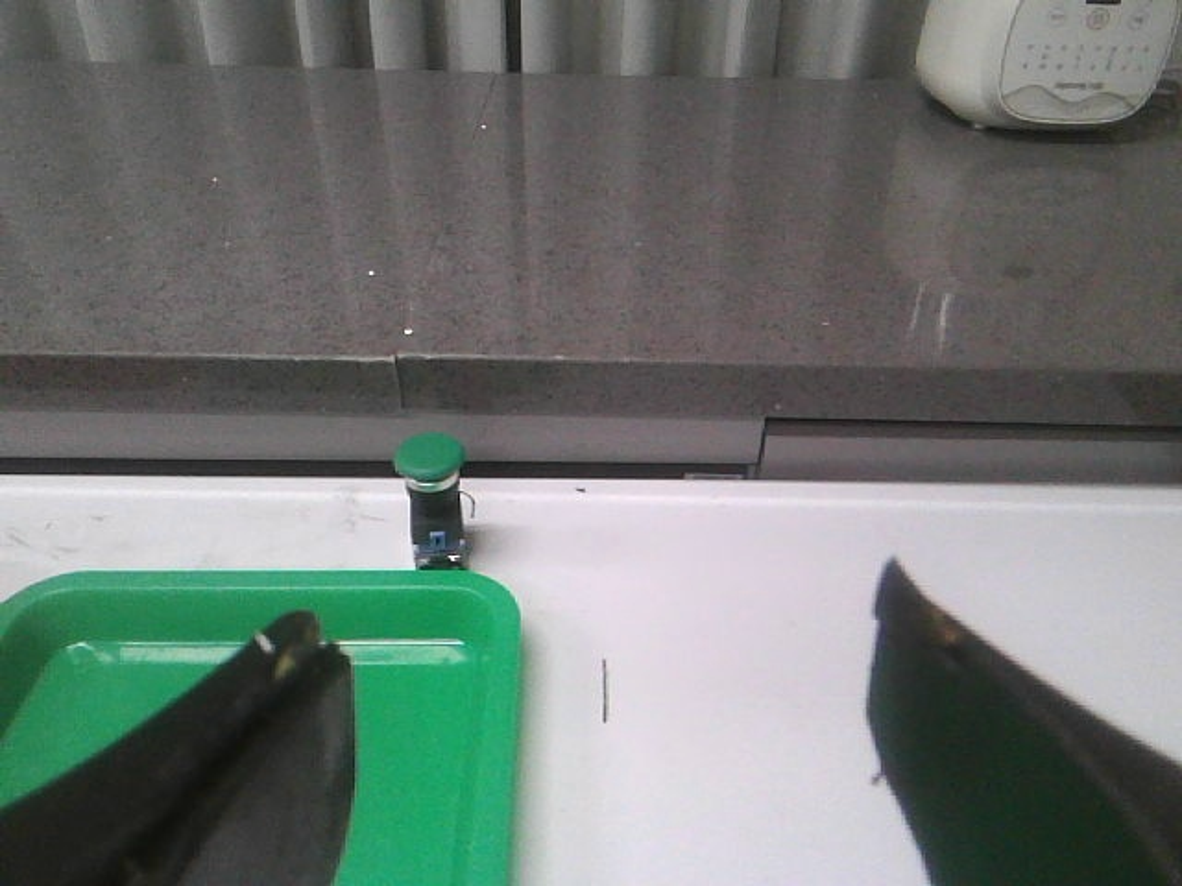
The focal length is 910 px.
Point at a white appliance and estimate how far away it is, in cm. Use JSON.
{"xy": [1007, 63], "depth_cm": 83.3}
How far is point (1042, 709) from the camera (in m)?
0.084
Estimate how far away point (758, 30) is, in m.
1.089
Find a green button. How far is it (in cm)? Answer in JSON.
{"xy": [429, 456], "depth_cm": 49.1}
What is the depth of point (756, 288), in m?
0.618
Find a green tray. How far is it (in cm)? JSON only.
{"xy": [100, 646], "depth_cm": 47.2}
